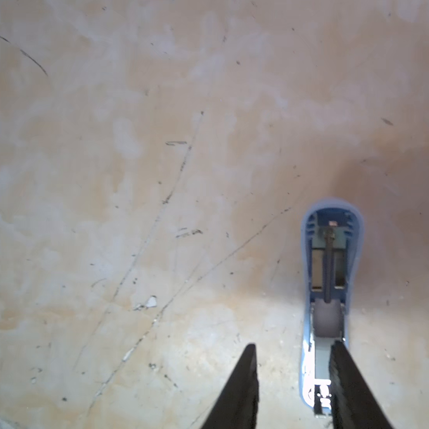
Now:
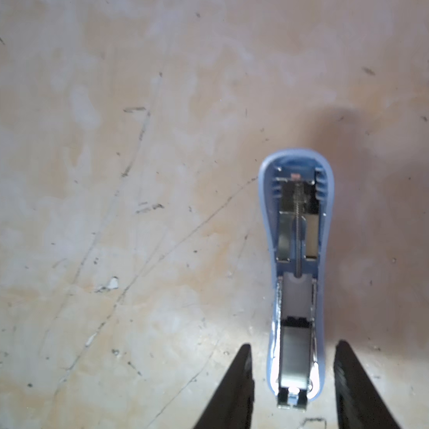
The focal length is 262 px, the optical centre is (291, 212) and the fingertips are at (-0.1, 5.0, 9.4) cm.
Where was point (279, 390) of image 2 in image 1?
[315, 401]
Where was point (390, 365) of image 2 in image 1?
[403, 373]
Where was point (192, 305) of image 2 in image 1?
[228, 321]
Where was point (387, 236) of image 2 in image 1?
[401, 262]
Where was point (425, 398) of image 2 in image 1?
out of view
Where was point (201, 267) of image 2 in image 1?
[236, 287]
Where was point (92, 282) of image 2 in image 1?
[131, 300]
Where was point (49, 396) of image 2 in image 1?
[84, 409]
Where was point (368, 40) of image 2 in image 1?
[387, 95]
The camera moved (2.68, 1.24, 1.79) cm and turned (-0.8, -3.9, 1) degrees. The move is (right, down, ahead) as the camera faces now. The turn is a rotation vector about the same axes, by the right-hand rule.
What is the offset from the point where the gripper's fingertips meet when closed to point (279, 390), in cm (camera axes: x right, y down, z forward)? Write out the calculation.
Same point in image 1: (315, 401)
Lens distortion: small
Without the rotation = (315, 401) rotated by (0.8, 3.9, -1) degrees = (336, 397)
Shift in x = 336 - 279 = 57 px
Pixels from centre = 336 - 291 = 45 px
Depth = (focal length * move right - pixels from centre * move ahead) / shift = (262 * 2.68 - 45 * 1.79) / 57 = (702.16 - 80.55) / 57 = 621.61 / 57 = 10.9 cm
Right of the camera: about -0.5 cm
Down from the camera: about 6.9 cm
From the fingertips = (right, down, depth) - fingertips = (-0.5, 6.9, 10.9) - (-0.1, 5.0, 9.4) = (-0.4, 1.9, 1.5) cm
Is that point where the fingertips would close? no
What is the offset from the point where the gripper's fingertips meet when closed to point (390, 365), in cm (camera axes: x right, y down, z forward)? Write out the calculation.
Same point in image 1: (403, 373)
Lens distortion: small
Without the rotation = (403, 373) rotated by (0.8, 3.9, -1) degrees = (427, 371)
Shift in x = 427 - 390 = 37 px
Pixels from centre = 427 - 291 = 136 px
Depth = (focal length * move right - pixels from centre * move ahead) / shift = (262 * 2.68 - 136 * 1.79) / 37 = (702.16 - 243.44) / 37 = 458.72 / 37 = 12.4 cm
Right of the camera: about 4.7 cm
Down from the camera: about 6.8 cm
From the fingertips = (right, down, depth) - fingertips = (4.7, 6.8, 12.4) - (-0.1, 5.0, 9.4) = (4.8, 1.8, 3.0) cm
Is that point where the fingertips would close? no
